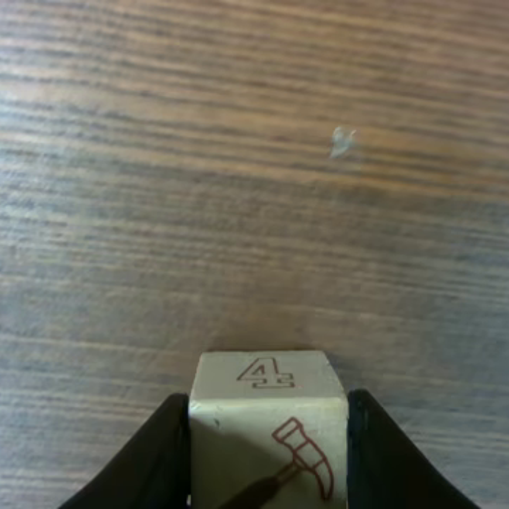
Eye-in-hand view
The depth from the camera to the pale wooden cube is 8.3 centimeters.
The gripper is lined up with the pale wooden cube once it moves 0.0 centimeters to the right and 1.2 centimeters up.
